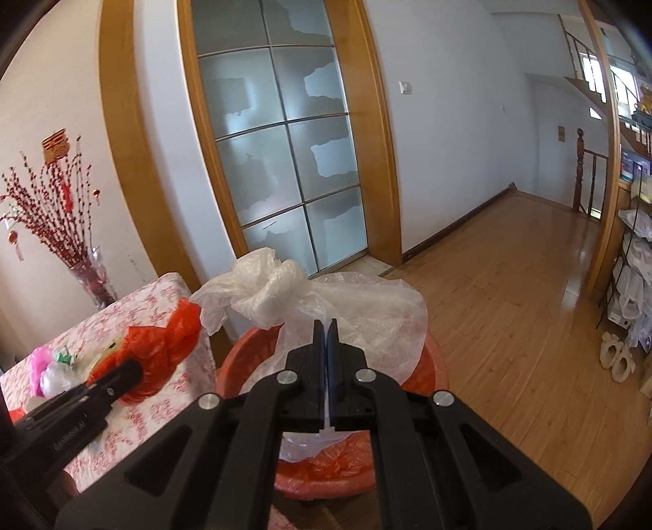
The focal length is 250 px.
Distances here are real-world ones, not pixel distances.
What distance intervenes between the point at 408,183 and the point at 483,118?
4.733ft

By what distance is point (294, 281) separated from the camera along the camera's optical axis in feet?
0.42

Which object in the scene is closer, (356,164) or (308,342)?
(308,342)

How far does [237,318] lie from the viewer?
1.22 metres

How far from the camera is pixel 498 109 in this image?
1.98m

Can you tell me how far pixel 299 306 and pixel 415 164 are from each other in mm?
1692

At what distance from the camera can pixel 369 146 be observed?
143.4 centimetres

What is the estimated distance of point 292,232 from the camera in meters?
1.56

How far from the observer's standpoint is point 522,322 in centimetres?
104.9

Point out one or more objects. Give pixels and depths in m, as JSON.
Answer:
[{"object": "wooden floor", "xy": [509, 285], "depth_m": 1.316}]

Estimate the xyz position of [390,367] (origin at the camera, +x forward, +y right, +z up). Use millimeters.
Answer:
(127, 37, -56)

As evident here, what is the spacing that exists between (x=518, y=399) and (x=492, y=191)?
249.3 centimetres

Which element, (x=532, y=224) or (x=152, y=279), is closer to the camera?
(x=152, y=279)

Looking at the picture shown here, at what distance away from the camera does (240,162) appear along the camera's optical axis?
1.22 meters

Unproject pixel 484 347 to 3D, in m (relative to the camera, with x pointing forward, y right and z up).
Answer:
(1.009, 0.795, -0.402)

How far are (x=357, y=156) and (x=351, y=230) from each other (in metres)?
0.54

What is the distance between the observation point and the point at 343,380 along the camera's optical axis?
0.260 ft

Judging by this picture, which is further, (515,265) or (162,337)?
(515,265)
